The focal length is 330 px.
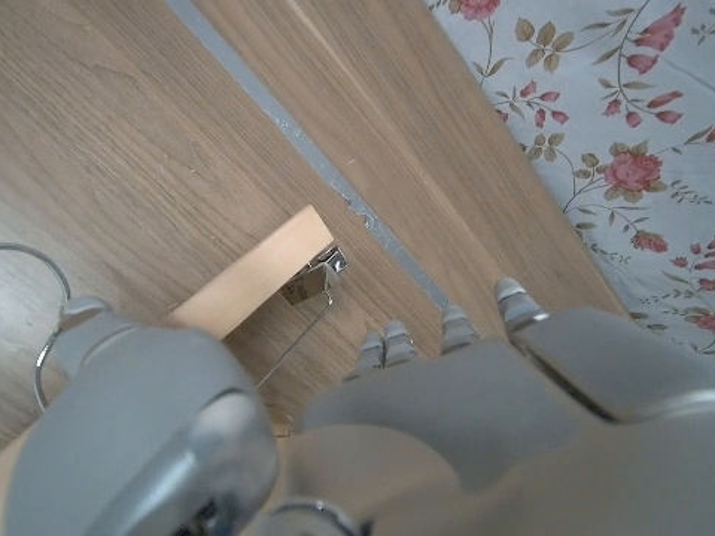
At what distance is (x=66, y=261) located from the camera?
0.210 metres

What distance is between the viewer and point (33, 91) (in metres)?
0.211

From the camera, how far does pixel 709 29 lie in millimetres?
351

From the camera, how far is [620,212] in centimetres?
52.4

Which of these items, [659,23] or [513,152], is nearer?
[659,23]

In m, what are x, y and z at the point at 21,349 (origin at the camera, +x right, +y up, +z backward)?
(-0.219, -0.049, -0.192)

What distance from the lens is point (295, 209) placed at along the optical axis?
0.308 meters

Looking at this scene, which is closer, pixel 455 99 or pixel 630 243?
pixel 455 99

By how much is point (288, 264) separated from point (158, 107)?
17.0 centimetres

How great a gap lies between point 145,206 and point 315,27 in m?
0.241

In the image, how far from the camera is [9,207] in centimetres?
19.7

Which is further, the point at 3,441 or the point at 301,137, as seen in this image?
the point at 301,137

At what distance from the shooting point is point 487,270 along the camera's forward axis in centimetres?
44.2

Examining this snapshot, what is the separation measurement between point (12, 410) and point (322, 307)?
0.751 feet

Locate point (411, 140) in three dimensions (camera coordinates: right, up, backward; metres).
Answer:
(0.060, 0.135, -0.397)

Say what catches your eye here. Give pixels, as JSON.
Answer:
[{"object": "wooden slat", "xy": [256, 283]}]

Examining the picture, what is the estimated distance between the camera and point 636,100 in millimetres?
417

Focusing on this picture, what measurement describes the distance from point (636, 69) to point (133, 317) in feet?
1.782
